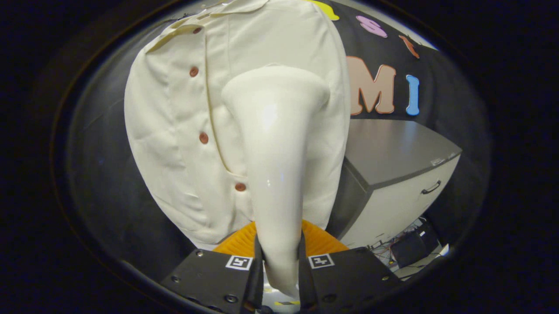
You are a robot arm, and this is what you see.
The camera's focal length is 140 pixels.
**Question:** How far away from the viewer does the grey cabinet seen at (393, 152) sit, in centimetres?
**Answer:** about 22 cm

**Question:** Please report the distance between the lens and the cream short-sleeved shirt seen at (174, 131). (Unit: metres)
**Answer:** about 0.15 m

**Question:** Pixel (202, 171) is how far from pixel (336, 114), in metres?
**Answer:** about 0.19 m

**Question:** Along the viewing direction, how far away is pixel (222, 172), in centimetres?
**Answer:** about 17 cm

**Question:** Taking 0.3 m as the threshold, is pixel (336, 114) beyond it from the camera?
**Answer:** nope

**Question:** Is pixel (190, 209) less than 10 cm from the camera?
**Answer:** nope

